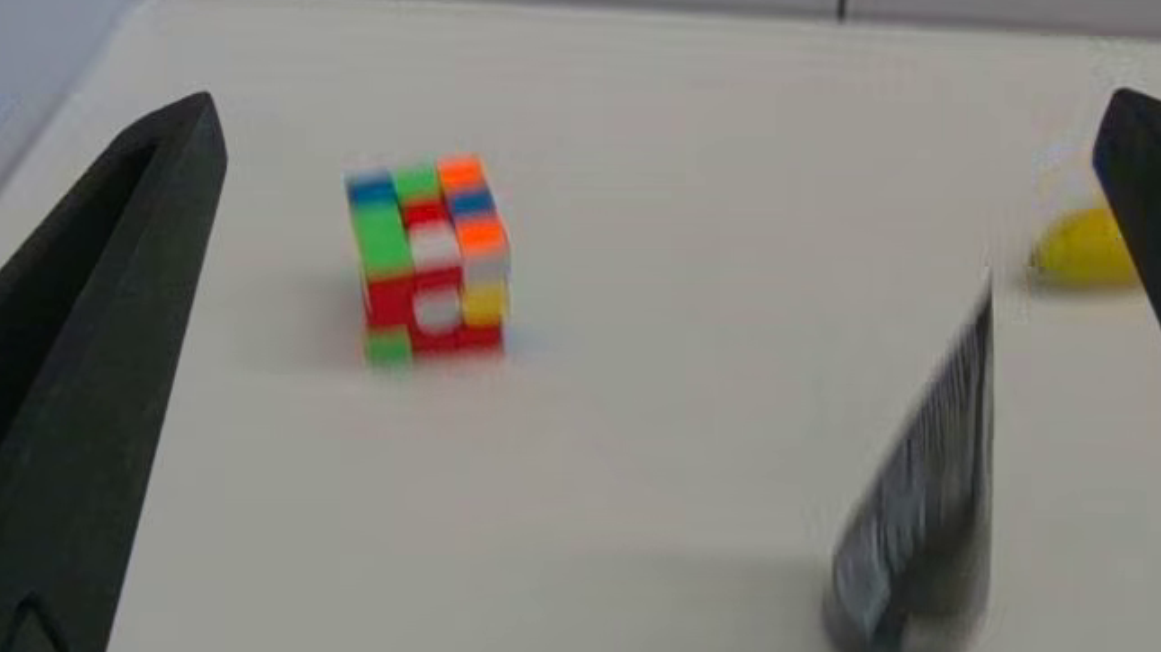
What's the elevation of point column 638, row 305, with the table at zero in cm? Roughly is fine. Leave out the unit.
0

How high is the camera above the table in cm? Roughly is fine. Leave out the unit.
37

